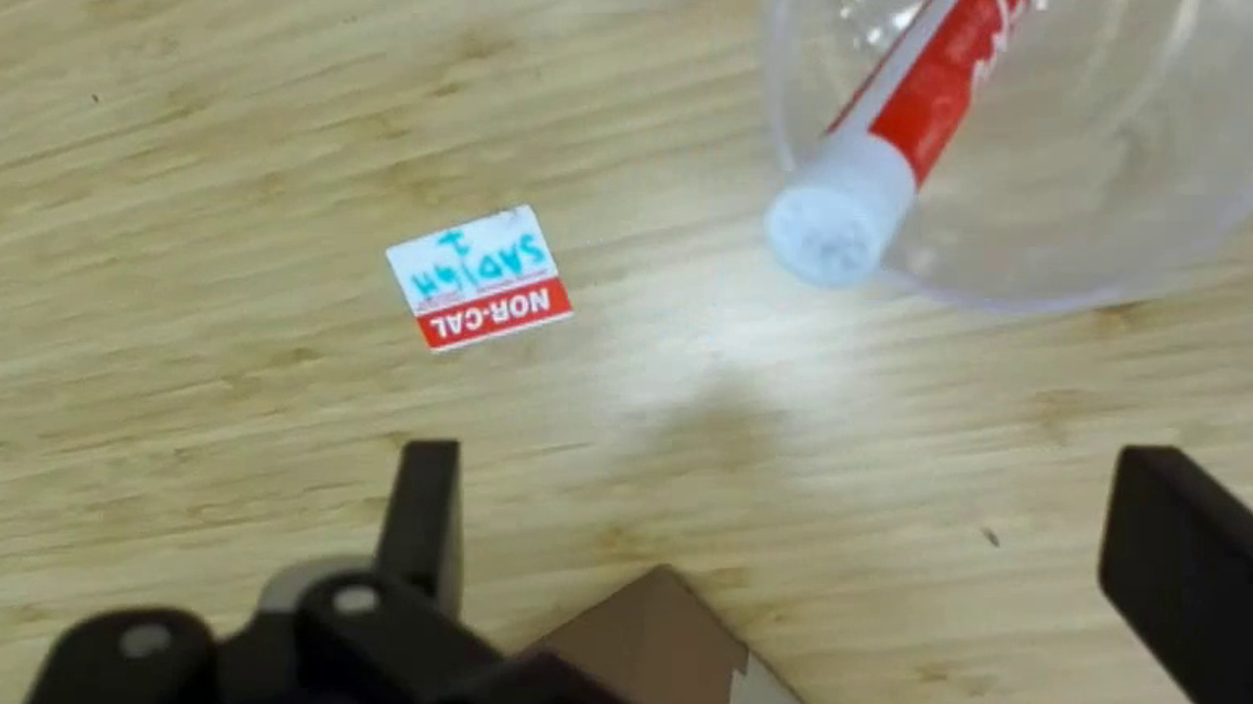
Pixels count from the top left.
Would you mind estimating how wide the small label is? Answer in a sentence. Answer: A grasp on the small label requires a jaw opening of about 5.0 centimetres.
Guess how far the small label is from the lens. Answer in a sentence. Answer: The picture puts the small label at a depth of 37.1 centimetres.
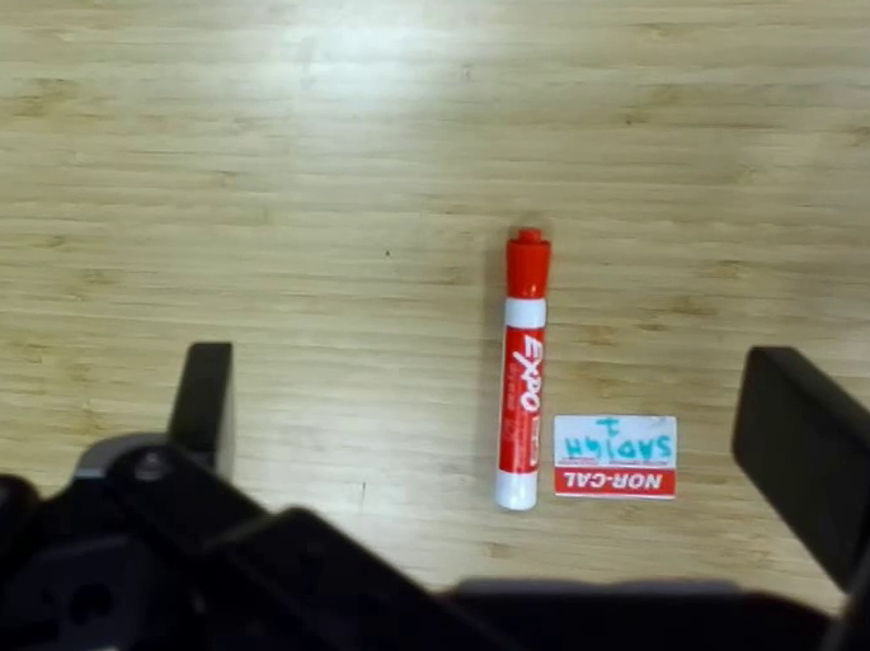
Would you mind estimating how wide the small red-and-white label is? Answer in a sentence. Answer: A grasp on the small red-and-white label requires a jaw opening of about 5.2 centimetres.
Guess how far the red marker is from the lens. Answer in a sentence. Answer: The picture puts the red marker at a depth of 38.9 centimetres.
